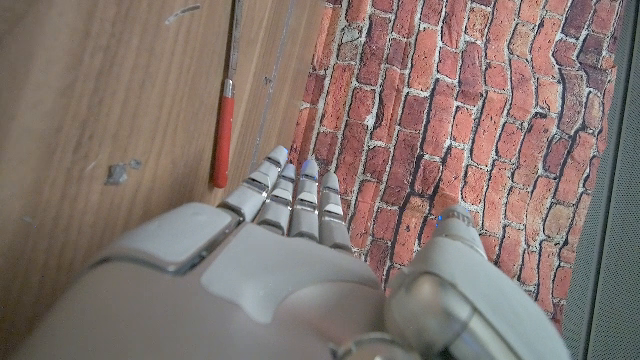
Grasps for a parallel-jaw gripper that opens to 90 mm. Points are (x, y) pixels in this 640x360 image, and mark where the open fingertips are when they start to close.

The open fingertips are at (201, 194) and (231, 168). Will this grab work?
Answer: No

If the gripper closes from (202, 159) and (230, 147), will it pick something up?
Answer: Yes

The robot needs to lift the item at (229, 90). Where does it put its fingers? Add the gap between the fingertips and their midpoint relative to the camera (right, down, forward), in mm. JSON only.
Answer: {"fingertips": [[203, 129], [233, 136]], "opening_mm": 59, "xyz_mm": [-103, -50, 222]}

